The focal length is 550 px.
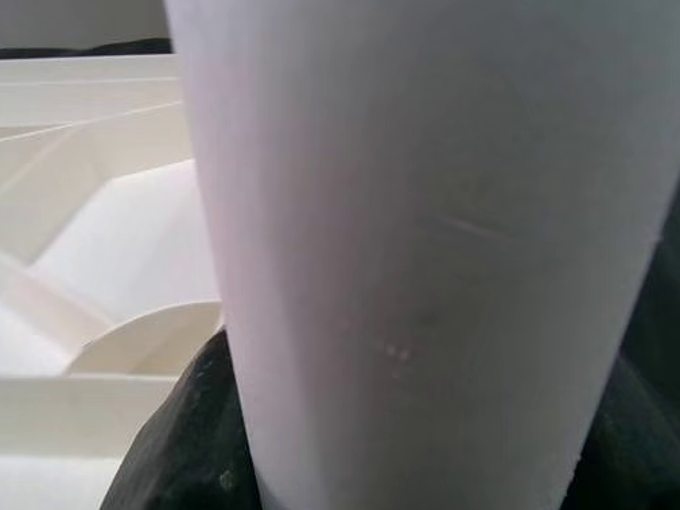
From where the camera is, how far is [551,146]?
1.80 inches

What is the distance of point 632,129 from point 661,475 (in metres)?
0.035

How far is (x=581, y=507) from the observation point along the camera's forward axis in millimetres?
58

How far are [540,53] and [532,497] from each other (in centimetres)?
4.3

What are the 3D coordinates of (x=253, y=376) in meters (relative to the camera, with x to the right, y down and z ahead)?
(-0.009, 0.013, 0.056)

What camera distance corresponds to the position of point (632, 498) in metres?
0.054

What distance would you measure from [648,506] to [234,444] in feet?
0.141

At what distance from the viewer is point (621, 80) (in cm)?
4.4

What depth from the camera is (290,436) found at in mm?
55

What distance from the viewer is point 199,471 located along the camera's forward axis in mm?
56

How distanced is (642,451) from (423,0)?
0.049 meters

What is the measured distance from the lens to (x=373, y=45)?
1.66 inches

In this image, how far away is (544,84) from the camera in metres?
0.043

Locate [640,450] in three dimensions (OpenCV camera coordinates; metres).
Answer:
(0.031, 0.020, 0.056)

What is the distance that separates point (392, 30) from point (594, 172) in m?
0.022

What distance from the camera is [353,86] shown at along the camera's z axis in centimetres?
4.4

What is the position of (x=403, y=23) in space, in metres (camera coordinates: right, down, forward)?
(0.005, -0.017, 0.041)

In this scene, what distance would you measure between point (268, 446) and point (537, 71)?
0.044 metres
